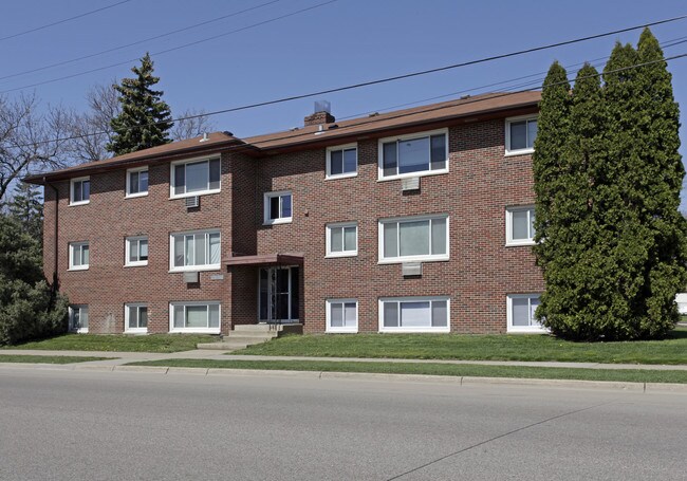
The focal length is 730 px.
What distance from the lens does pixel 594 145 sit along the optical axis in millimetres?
19172

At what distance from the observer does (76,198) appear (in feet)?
100

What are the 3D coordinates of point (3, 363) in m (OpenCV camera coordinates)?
(-9.30, 3.36, 20.08)

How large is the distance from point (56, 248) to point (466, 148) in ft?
58.5

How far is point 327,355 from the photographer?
19.1m

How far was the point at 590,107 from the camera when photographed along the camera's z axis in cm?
1931

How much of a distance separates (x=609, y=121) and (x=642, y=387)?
9.29 metres

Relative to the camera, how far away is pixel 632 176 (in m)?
18.6

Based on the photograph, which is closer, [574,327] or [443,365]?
[443,365]

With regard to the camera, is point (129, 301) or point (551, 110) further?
point (129, 301)

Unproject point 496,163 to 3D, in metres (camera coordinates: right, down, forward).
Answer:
(4.64, -2.35, 22.30)

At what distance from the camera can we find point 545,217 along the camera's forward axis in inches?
786

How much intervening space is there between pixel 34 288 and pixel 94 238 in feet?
9.92

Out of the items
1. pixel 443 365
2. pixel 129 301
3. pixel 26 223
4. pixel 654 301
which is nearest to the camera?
pixel 443 365

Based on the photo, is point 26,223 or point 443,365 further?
point 26,223

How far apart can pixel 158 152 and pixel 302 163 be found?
21.3 ft

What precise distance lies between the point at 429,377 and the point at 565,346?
5.76m

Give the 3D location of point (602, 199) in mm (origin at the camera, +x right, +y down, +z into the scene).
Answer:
(6733, -1070, 19031)

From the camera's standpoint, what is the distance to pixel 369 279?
951 inches

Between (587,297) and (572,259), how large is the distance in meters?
1.06

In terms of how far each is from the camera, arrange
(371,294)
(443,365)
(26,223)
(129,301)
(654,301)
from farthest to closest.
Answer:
(26,223) > (129,301) > (371,294) > (654,301) > (443,365)

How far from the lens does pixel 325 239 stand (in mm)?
25109

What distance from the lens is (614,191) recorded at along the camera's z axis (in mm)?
18828
